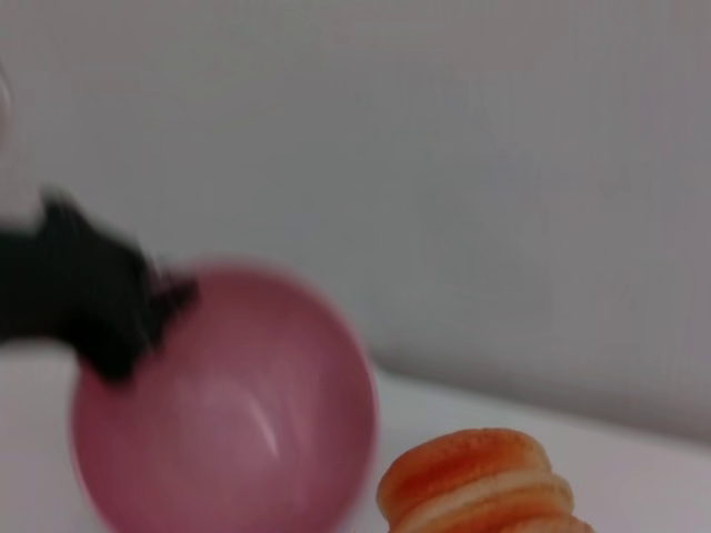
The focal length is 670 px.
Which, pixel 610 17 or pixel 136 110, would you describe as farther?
pixel 136 110

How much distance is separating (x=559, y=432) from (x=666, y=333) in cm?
10.2

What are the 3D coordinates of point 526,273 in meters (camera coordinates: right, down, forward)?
(0.112, 0.004, 0.464)

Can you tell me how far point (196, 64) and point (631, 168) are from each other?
0.294 m

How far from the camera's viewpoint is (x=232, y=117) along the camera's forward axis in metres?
0.483

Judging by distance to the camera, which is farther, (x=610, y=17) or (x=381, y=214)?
(x=381, y=214)

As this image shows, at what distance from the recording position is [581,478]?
45.4 cm

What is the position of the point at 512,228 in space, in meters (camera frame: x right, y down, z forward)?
(0.099, -0.026, 0.446)

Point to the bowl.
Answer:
[232,411]

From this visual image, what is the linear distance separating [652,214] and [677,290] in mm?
57

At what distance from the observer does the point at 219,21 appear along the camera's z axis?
44.1 cm

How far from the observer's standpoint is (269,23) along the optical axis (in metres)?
0.428

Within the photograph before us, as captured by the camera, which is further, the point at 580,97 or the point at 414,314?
the point at 414,314

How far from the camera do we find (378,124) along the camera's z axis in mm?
440

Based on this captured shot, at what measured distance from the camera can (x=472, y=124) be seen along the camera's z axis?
414 mm

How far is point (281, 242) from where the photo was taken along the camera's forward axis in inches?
21.17

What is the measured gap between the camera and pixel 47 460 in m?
0.502

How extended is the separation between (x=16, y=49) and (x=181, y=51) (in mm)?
157
